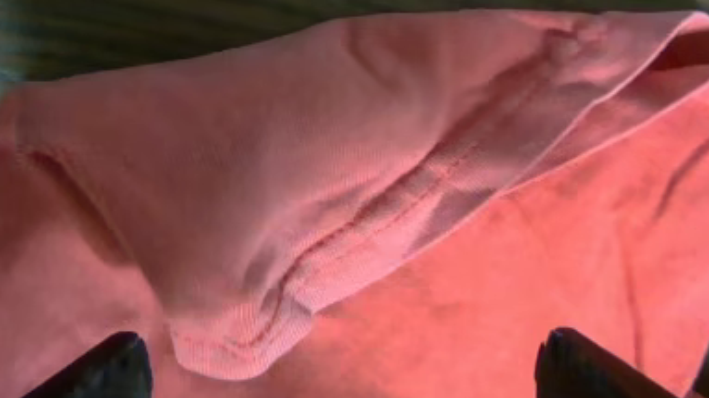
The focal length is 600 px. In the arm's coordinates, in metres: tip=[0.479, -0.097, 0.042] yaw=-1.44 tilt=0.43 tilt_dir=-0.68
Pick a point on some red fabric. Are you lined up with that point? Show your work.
Red fabric: pixel (367, 195)
Where the gripper would land: (289, 283)
Error right in the picture ≈ 0.018 m
Error up in the picture ≈ 0.017 m
Picture right, in the arm's axes = (cos(yaw), sin(yaw)) = (cos(-1.44), sin(-1.44)) = (0.130, -0.991)
Picture up, in the arm's axes = (-sin(yaw), cos(yaw)) = (0.991, 0.130)
Move = error right × picture right + error up × picture up = 0.018 × (0.130, -0.991) + 0.017 × (0.991, 0.130) = (0.019, -0.016) m
Target = tip + move = (0.479, -0.097) + (0.019, -0.016) = (0.498, -0.113) m
Length of the move = √(0.019² + (-0.016)²) = 0.025 m
Lined up (within 0.02 m)? 0.025 ≥ 0.02, so no
